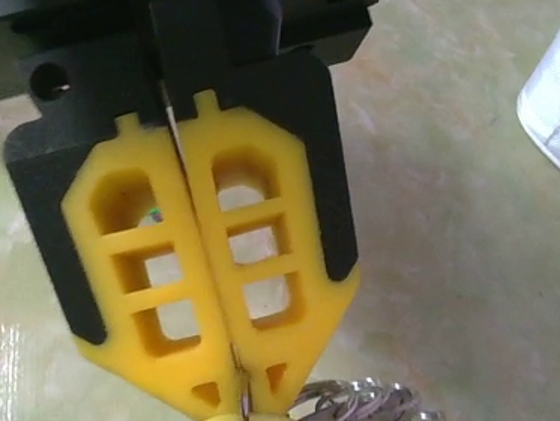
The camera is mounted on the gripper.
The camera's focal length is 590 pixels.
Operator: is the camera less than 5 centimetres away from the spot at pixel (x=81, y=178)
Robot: Nope
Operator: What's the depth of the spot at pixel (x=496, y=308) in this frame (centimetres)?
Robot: 33.2 centimetres
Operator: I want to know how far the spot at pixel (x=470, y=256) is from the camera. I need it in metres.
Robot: 0.348 metres
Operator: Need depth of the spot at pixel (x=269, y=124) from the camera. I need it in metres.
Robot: 0.097 metres
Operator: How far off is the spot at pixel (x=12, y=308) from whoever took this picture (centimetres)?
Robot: 30.3 centimetres
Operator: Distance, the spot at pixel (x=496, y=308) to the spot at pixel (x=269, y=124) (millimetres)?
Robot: 273 millimetres
